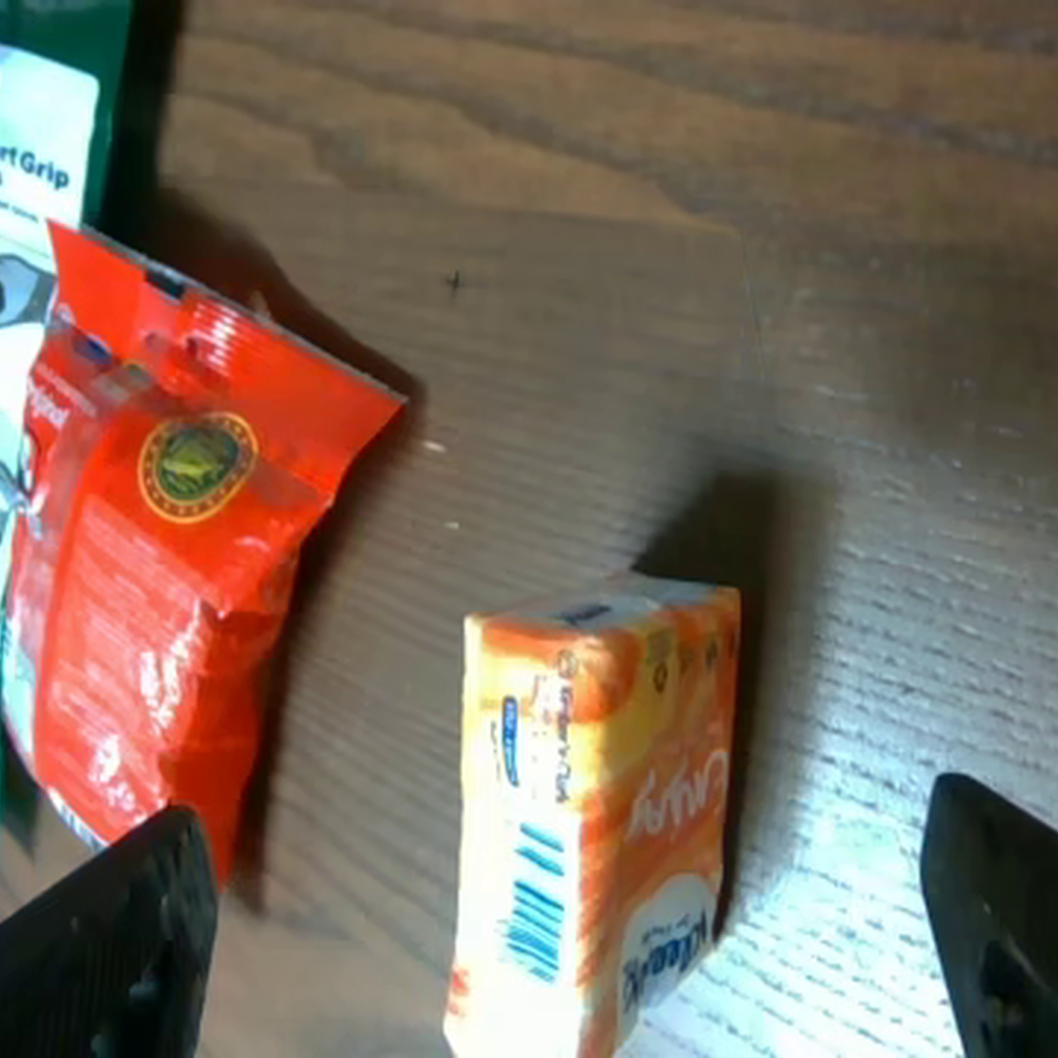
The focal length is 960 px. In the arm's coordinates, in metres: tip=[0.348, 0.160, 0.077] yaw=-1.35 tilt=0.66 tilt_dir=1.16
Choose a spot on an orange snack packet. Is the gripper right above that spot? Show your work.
Orange snack packet: at (601, 665)
Spot straight below the gripper: (812, 697)
Offset right in the picture: about -0.015 m
Offset up in the picture: about 0.013 m
Picture right, in the arm's axes = (cos(yaw), sin(yaw)) = (cos(-1.35), sin(-1.35)) = (0.219, -0.976)
Picture up, in the arm's axes = (-sin(yaw), cos(yaw)) = (0.976, 0.219)
Move = offset right * picture right + offset up * picture up = -0.015 * (0.219, -0.976) + 0.013 * (0.976, 0.219) = (0.009, 0.017) m
Target = tip + move = (0.348, 0.160) + (0.009, 0.017) = (0.357, 0.177) m
Distance to move = sqrt(0.009^2 + 0.017^2) = 0.019 m
Lined up (within 0.02 m)? 0.019 < 0.02, so yes
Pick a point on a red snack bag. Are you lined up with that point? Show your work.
Red snack bag: at (204, 424)
Spot straight below the gripper: (812, 697)
Offset right in the picture: about -0.134 m
Offset up in the picture: about 0.051 m
Picture right, in the arm's axes = (cos(yaw), sin(yaw)) = (cos(-1.35), sin(-1.35)) = (0.219, -0.976)
Picture up, in the arm's axes = (-sin(yaw), cos(yaw)) = (0.976, 0.219)
Move = offset right * picture right + offset up * picture up = -0.134 * (0.219, -0.976) + 0.051 * (0.976, 0.219) = (0.020, 0.142) m
Target = tip + move = (0.348, 0.160) + (0.020, 0.142) = (0.368, 0.302) m
Distance to move = sqrt(0.020^2 + 0.142^2) = 0.143 m
Lined up (within 0.02 m)? 0.143 >= 0.02, so no
